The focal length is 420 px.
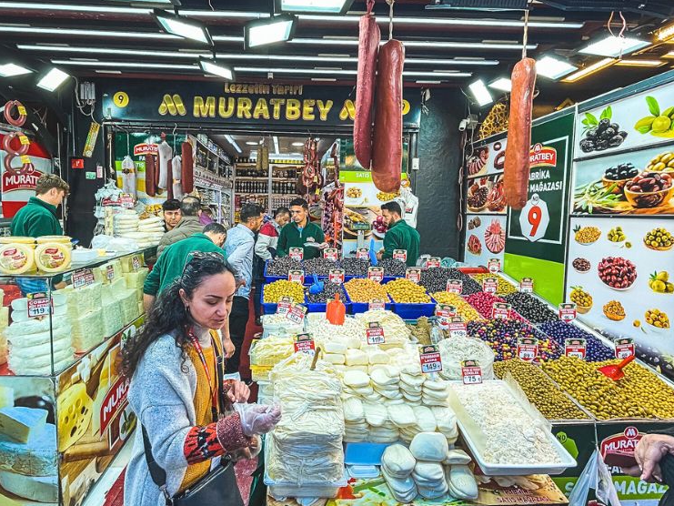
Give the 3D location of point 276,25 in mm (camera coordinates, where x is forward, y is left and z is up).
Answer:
(4197, 610, 2251)

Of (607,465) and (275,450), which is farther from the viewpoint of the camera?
(607,465)

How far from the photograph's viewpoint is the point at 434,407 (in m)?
2.41

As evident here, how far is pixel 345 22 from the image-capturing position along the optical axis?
5.03m

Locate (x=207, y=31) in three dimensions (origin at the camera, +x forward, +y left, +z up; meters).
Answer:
(4.71, 1.47, 2.50)

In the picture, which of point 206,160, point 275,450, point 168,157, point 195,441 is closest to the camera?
point 195,441

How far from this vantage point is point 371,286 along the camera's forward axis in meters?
4.84

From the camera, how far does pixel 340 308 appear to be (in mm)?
3738

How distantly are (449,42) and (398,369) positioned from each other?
4.65 meters

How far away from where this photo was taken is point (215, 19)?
4.94 metres

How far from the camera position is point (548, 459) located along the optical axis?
7.03ft

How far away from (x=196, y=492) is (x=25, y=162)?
7505mm

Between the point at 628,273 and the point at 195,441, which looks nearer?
the point at 195,441

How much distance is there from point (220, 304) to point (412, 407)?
1298 mm

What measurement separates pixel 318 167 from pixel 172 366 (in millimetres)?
8508

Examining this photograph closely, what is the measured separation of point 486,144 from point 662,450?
20.6 ft

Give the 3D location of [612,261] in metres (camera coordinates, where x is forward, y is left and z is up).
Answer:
(4.27, -2.64, -0.09)

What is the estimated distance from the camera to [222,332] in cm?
388

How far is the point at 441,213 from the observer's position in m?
8.31

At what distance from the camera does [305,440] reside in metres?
1.97

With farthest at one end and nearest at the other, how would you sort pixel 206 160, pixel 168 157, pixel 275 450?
pixel 206 160
pixel 168 157
pixel 275 450

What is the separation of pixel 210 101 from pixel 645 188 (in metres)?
6.42

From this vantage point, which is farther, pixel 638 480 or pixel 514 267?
pixel 514 267
